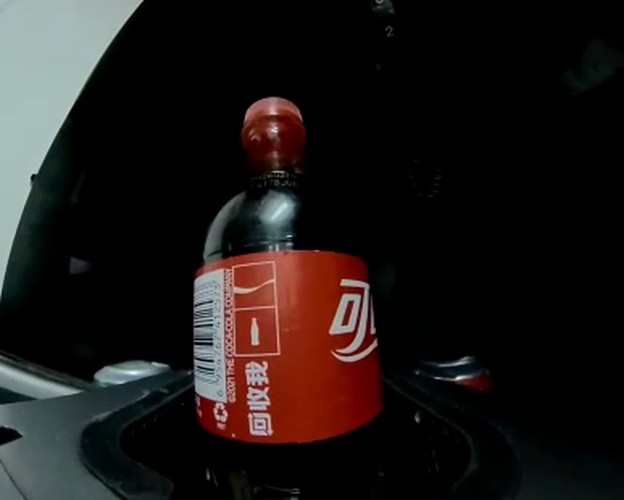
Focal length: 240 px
Can you tell how far point x=244, y=384 is from the camera? Use cm. Roughly is fine. 6cm.
Estimate the camera's range to point x=262, y=287. Use cm. Roughly is fine. 7cm.
Compute the norm of the vector from point x=202, y=402 to point x=321, y=304. Use cm. Roughly is fine. 5cm.
I'd like the distance from the camera to point x=260, y=362. Use cm. Roughly is fine. 6cm.
Depth of point x=321, y=304 from the viewer? Use cm. Roughly is fine. 7cm.
Compute the depth of point x=308, y=321 in camera coordinates. Use cm. Roughly is fine. 6cm.
